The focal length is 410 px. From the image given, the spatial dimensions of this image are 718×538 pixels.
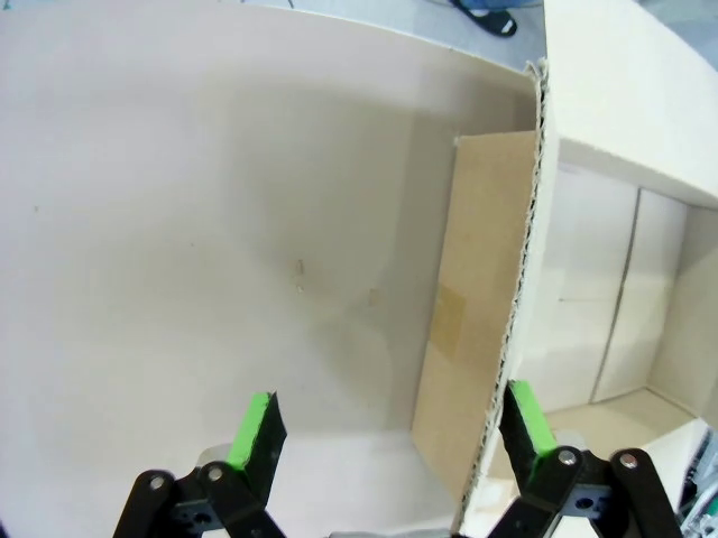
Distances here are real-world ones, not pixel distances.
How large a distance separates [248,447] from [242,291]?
0.170m

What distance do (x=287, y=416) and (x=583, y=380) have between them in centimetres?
30.7

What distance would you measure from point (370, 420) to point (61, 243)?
0.884ft

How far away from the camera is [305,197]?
261 mm

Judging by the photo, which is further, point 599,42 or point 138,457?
point 138,457

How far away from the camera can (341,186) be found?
0.265 m

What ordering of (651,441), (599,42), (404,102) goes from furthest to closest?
1. (651,441)
2. (404,102)
3. (599,42)

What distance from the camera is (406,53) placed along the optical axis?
0.254 m

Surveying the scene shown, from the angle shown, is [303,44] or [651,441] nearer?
[303,44]

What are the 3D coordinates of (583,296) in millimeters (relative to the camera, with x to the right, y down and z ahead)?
(215, 20, 350)

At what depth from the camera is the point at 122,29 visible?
19.8cm

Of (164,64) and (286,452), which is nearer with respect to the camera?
(164,64)

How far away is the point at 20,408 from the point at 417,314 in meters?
0.334

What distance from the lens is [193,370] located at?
10.53 inches

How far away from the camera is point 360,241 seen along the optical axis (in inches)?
10.96

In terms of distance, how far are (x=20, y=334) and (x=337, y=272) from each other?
9.63 inches

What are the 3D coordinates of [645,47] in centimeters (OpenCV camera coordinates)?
(20.5, -16.3, 20.6)

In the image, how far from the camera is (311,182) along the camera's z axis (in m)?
0.259

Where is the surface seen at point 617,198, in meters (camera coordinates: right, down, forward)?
(0.250, -0.074, 0.335)

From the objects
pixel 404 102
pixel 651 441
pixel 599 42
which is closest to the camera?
pixel 599 42

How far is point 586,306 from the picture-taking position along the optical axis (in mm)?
354

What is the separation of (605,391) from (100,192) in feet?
1.707

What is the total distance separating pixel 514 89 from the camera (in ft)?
0.924
